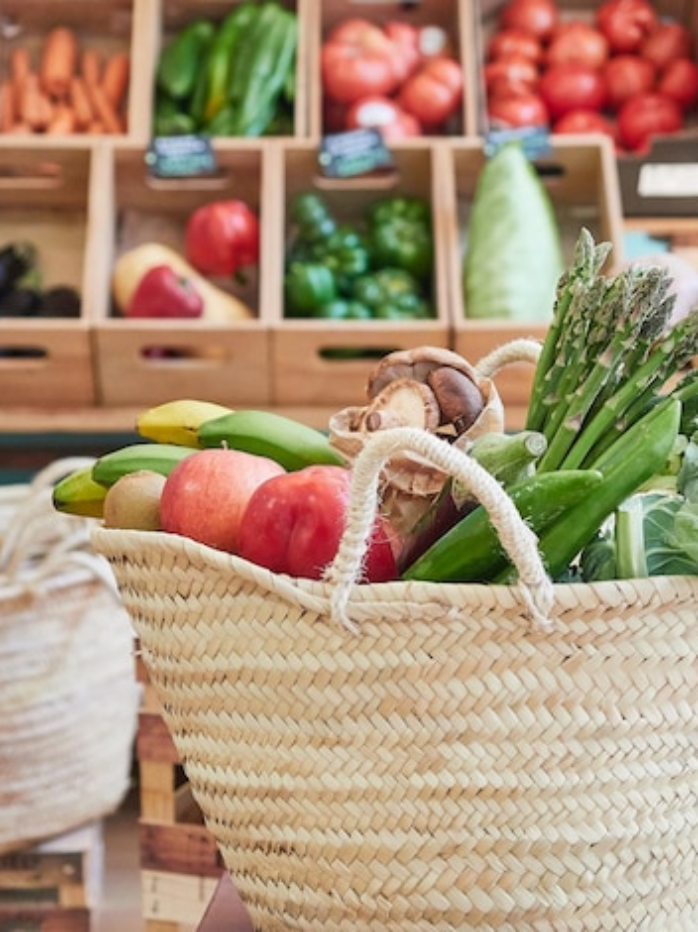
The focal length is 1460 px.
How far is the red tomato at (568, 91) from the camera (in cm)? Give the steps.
Endpoints: (538, 90), (607, 90)
Real span ≈ 15.5 cm
Apparent span = 607 - 538 = 69 px
Distance from the camera = focal length × real span / apparent span = 1460 × 15.5 / 69 = 328.0 cm
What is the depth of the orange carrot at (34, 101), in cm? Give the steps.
Endpoints: (24, 80), (45, 128)
Real span ≈ 11.2 cm
Apparent span = √((45 - 24)² + (128 - 80)²) = 52 px
Distance from the camera = focal length × real span / apparent span = 1460 × 11.2 / 52 = 314.5 cm
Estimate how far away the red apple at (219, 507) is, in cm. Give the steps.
Endpoints: (161, 527), (284, 471)
Real span ≈ 9.5 cm
Apparent span = √((284 - 161)² + (527 - 471)²) = 135 px
Distance from the camera = focal length × real span / apparent span = 1460 × 9.5 / 135 = 102.7 cm
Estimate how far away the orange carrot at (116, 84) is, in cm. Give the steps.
Endpoints: (125, 53), (114, 106)
Real span ≈ 12.1 cm
Apparent span = √((125 - 114)² + (106 - 53)²) = 54 px
Distance from the camera = focal length × real span / apparent span = 1460 × 12.1 / 54 = 327.1 cm
